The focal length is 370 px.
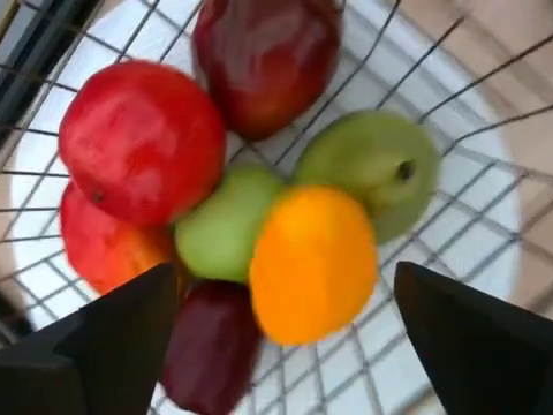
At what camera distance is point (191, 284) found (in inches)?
8.97

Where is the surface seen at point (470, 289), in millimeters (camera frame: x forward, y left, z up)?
(84, -42, -18)

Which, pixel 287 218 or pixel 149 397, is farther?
pixel 287 218

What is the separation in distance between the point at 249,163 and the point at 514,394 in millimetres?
170

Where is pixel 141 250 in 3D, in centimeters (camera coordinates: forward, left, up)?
(21.2, 7.9, -2.5)

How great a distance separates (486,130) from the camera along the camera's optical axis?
0.752 feet

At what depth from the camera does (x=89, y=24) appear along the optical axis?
0.796 ft

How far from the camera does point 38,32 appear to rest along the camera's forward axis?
0.247 metres

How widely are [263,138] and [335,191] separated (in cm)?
7.6

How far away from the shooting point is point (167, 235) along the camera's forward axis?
22.0 cm

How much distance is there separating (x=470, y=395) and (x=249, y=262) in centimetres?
12.9

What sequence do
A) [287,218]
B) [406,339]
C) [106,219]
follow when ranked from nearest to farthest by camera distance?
[287,218] → [106,219] → [406,339]

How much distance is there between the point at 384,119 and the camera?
0.189 metres

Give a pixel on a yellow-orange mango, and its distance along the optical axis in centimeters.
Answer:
(312,265), 14.6 centimeters

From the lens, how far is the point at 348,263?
151 mm

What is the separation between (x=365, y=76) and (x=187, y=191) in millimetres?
134

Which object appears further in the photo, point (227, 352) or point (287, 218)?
point (227, 352)

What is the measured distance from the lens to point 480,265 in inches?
9.49
